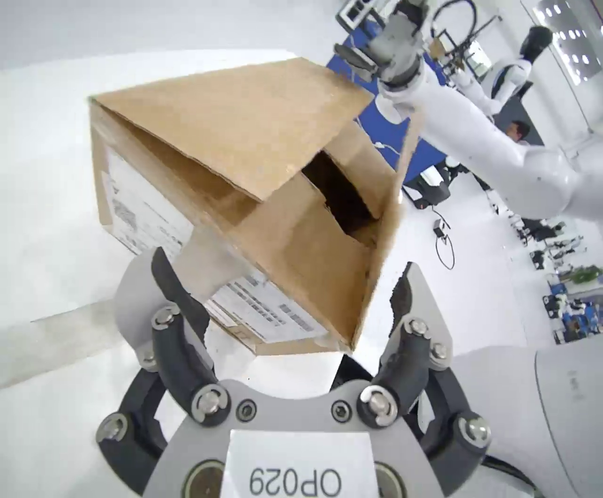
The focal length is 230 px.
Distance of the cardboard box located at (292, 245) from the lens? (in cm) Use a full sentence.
The camera is separated from the cardboard box located at (292, 245) by 17.3 cm.
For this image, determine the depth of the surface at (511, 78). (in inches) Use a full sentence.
Relative to the camera, the surface at (511, 78) sits at a depth of 59.8 in.
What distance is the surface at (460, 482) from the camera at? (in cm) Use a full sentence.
In this image, the depth of the surface at (460, 482) is roughly 5.2 cm.
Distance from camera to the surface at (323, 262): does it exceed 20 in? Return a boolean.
False
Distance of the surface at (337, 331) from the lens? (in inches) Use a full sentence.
Relative to the camera, the surface at (337, 331) sits at a depth of 6.5 in.
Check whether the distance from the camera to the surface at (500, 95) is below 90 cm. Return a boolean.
False
